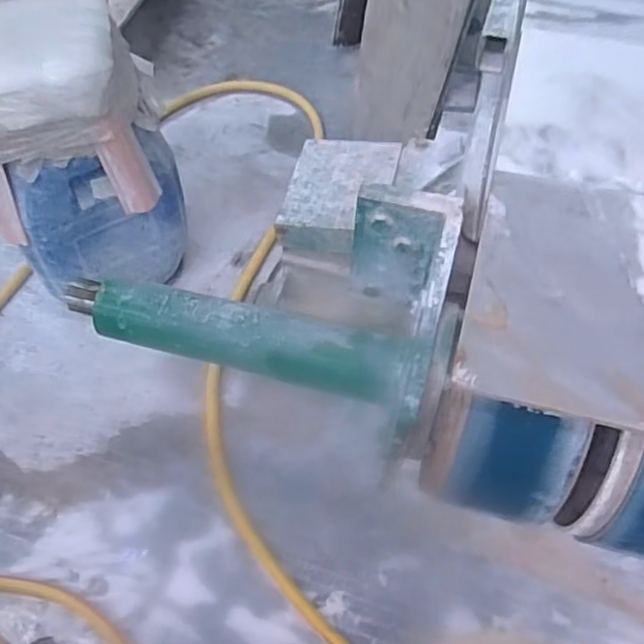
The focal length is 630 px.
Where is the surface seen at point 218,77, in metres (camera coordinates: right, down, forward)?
(-0.338, -0.775, 2.047)

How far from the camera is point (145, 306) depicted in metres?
0.80

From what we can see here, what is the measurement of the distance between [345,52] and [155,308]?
152.5 cm

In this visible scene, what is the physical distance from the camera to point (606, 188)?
0.77 meters

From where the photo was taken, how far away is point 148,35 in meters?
2.14

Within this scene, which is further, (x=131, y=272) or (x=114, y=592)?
(x=131, y=272)

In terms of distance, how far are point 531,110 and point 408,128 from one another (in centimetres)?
64.3

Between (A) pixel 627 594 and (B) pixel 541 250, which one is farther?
(A) pixel 627 594

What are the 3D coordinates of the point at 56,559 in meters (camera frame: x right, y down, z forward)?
(-0.575, 0.514, 1.284)

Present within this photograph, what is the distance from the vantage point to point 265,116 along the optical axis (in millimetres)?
1929

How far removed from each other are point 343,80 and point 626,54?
3.962ft

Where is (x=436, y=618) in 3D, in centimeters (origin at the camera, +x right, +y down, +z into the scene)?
(21.6, 56.7, 119.3)

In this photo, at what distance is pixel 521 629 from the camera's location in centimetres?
120.4

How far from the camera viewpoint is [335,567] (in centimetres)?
120.0

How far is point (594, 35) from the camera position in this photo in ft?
3.04

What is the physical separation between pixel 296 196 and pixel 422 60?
1.246 ft

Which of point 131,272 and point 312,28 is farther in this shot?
point 312,28

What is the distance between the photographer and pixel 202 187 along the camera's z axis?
1.81 metres

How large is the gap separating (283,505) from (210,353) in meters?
0.70

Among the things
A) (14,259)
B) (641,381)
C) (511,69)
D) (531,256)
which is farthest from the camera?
(14,259)

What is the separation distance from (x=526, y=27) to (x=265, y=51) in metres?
1.35

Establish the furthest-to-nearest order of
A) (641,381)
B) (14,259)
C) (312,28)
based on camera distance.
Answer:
(312,28), (14,259), (641,381)

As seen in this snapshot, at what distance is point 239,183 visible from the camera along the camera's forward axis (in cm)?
181.6
